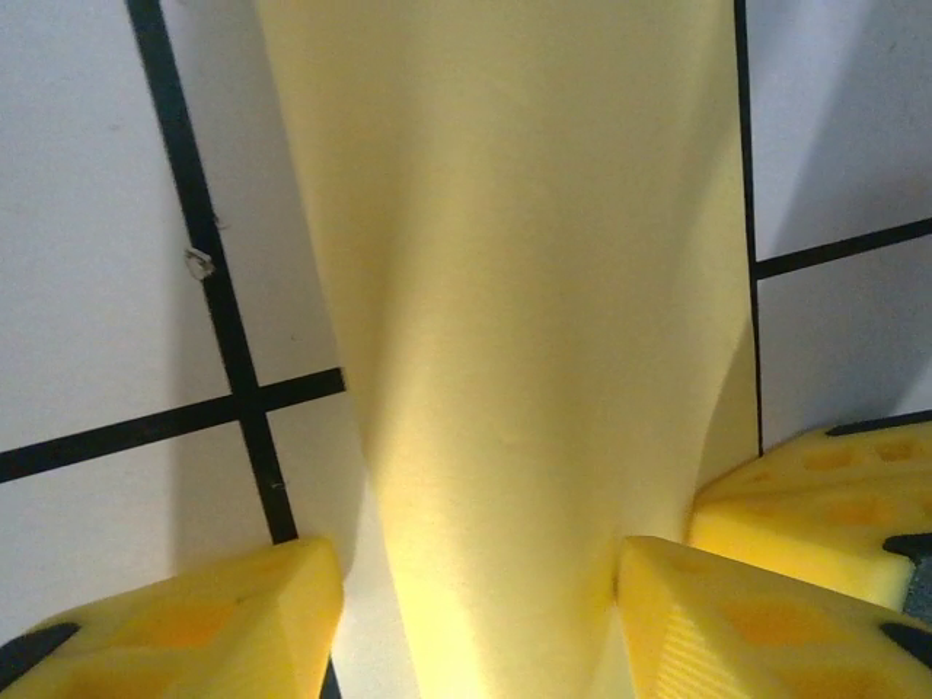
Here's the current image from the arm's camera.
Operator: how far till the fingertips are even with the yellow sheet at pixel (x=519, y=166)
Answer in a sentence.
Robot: In the gripper's forward direction, the gap from the tips to the yellow sheet at pixel (x=519, y=166) measures 2.8 cm.
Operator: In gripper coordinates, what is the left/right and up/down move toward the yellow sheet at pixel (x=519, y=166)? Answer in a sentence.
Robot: Aligning the claw with the yellow sheet at pixel (x=519, y=166) in the gripper's frame takes 0.7 cm right and 5.8 cm up.
